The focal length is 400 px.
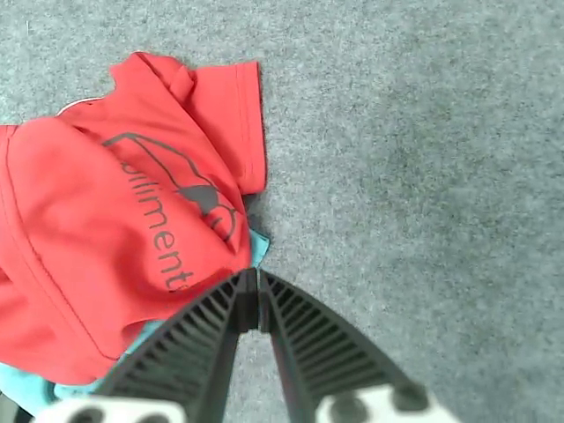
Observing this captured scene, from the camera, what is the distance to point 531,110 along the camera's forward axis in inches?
10.74

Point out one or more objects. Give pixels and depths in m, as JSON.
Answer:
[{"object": "teal shirt", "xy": [26, 389], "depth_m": 0.230}, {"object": "red shirt", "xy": [107, 229], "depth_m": 0.215}]

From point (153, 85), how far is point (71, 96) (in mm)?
70

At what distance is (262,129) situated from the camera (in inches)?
11.21

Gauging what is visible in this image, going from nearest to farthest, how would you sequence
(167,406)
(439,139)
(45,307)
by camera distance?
(167,406)
(45,307)
(439,139)

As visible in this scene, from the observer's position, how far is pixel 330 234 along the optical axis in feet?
0.909

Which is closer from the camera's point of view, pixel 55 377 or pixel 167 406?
pixel 167 406

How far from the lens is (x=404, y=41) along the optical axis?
0.284 m

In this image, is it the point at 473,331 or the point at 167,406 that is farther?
the point at 473,331

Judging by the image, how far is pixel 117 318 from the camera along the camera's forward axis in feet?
0.671

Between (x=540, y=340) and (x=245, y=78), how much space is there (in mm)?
265

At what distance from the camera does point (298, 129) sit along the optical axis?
0.286m

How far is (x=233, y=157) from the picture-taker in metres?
0.279

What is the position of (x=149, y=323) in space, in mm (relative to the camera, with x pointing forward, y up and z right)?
(239, -69, -74)

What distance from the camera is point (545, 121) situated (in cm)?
27.2

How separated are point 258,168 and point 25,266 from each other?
148 millimetres

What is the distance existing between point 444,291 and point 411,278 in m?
0.023

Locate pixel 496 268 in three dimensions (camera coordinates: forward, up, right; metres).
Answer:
(0.270, -0.040, 0.149)
